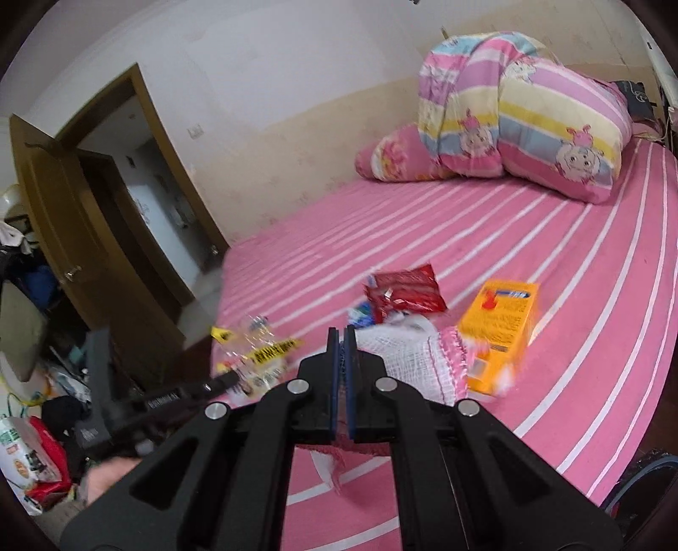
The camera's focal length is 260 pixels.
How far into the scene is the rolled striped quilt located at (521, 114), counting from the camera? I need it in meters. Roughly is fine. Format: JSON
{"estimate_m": 0.38}
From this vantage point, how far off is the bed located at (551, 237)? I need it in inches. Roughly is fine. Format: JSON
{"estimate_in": 13}
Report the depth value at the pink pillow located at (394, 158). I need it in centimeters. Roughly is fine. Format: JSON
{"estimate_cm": 94}
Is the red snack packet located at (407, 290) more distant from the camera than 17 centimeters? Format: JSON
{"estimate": true}
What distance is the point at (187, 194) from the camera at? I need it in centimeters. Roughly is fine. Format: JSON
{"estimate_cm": 140}
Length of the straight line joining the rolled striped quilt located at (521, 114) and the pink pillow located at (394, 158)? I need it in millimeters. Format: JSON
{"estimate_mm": 590}
